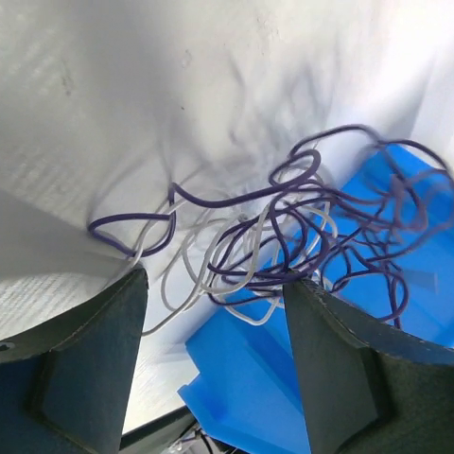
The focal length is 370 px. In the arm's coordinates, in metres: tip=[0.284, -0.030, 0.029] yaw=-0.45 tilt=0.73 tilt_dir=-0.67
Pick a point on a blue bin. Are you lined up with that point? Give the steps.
Blue bin: pixel (243, 397)
Going straight down, the gripper lands at: (183, 244)
Offset right in the image ~ -0.006 m (as if seen from straight overhead; perspective puts the point's pixel right of the landing spot)
Offset up in the image ~ -0.121 m
Image right, in the arm's axes = (cos(yaw), sin(yaw)) = (cos(-0.45), sin(-0.45)) = (0.900, -0.435)
Image up, in the arm's axes = (-sin(yaw), cos(yaw)) = (0.435, 0.900)
Move = offset right * image right + offset up * image up = -0.006 * (0.900, -0.435) + (-0.121) * (0.435, 0.900) = (-0.058, -0.106) m
Target = tip + move = (0.284, -0.030) + (-0.058, -0.106) = (0.226, -0.136) m
Length of the move = sqrt((-0.058)**2 + (-0.106)**2) = 0.121 m
Lined up (within 0.02 m)? 0.121 >= 0.02, so no
